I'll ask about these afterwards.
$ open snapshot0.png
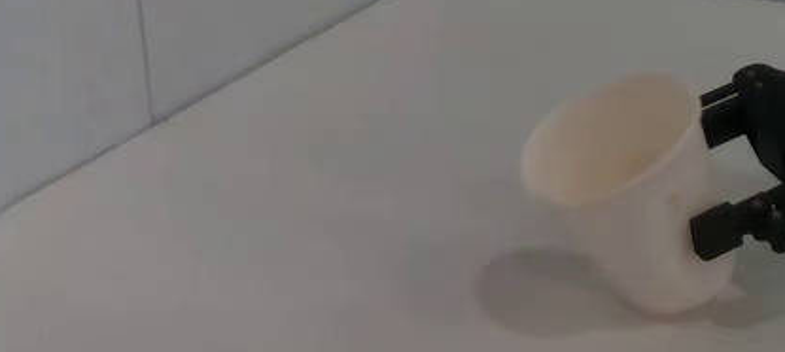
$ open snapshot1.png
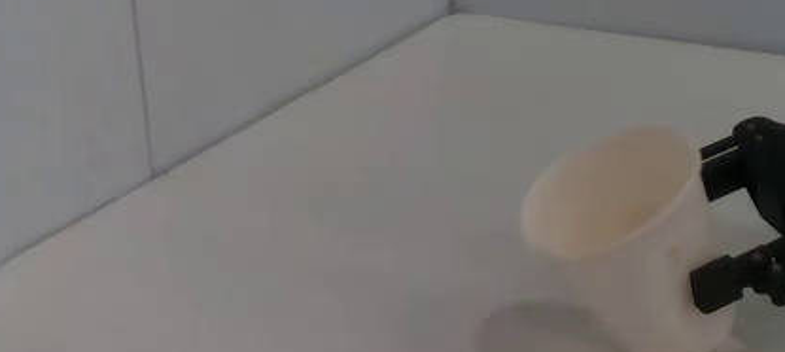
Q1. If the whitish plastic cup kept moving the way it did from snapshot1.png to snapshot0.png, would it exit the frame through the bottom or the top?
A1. The top.

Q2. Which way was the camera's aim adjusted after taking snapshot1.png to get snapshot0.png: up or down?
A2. Down.

